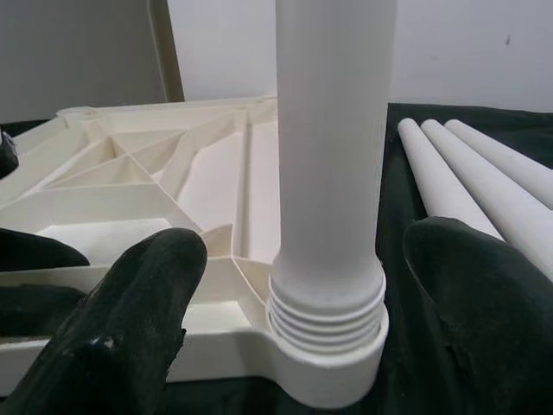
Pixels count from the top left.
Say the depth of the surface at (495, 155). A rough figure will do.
31 centimetres
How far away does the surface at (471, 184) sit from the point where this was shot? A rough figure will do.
27 centimetres
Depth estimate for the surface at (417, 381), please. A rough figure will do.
14 centimetres
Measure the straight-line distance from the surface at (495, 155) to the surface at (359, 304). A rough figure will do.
26 centimetres
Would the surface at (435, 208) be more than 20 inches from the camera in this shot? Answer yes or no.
no
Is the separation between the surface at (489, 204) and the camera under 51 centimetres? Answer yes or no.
yes
